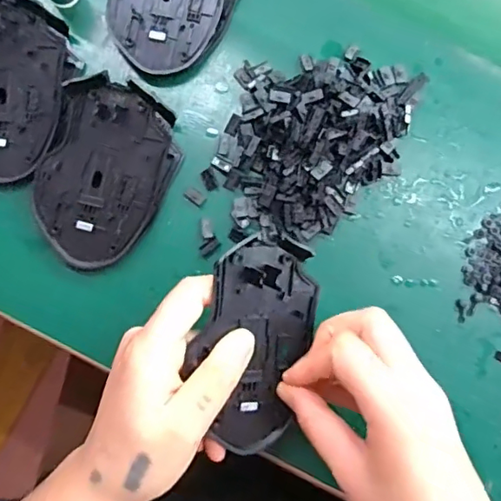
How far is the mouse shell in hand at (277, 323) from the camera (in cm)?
30.1
